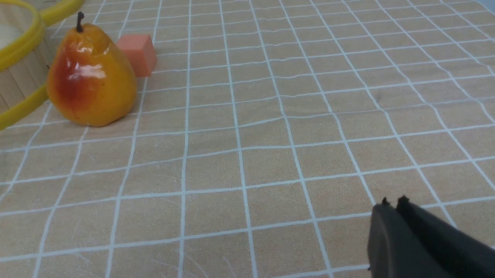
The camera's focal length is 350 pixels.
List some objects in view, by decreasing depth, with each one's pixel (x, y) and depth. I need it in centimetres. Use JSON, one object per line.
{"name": "pink block", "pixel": [139, 49], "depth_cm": 39.3}
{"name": "yellow rimmed basket", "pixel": [24, 62], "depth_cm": 35.9}

